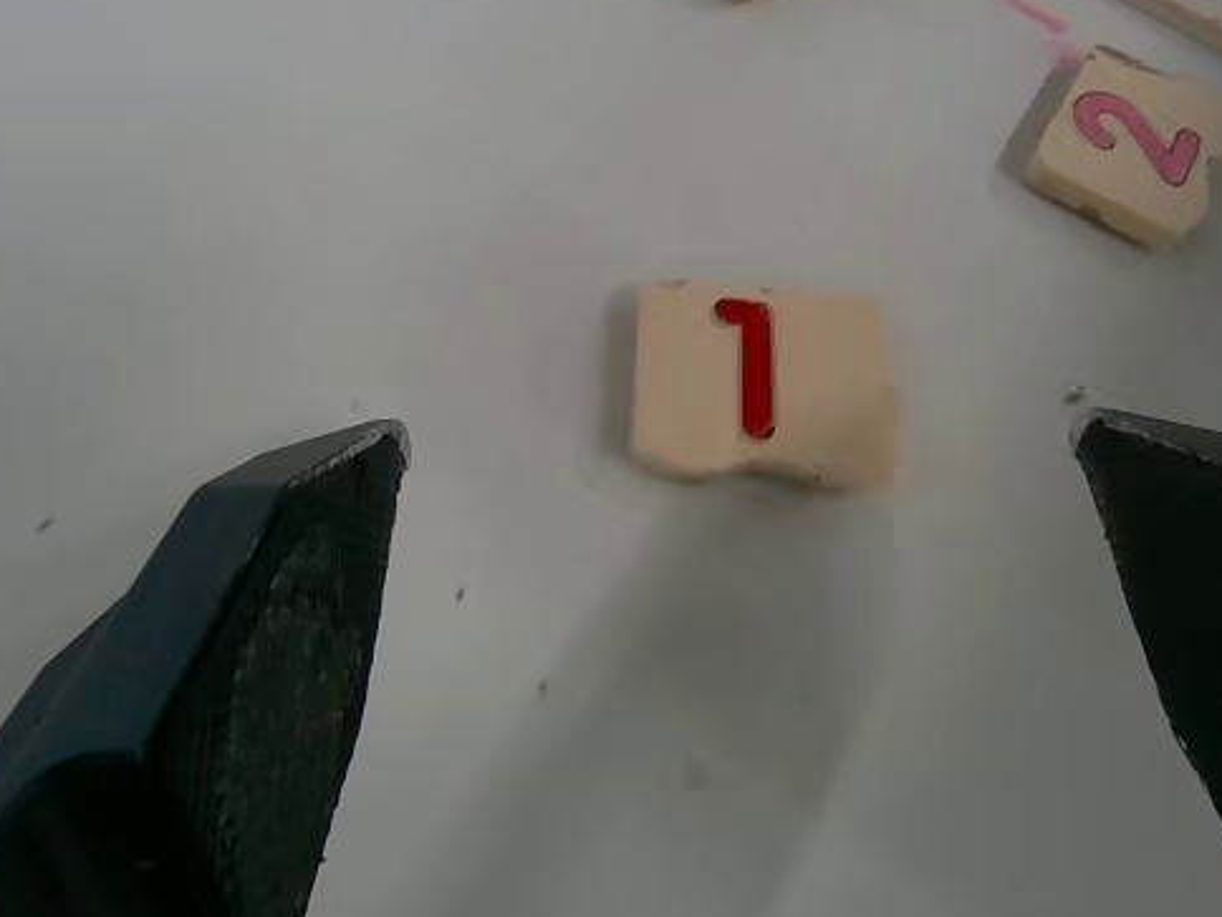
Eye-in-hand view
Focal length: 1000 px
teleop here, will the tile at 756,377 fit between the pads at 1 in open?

no

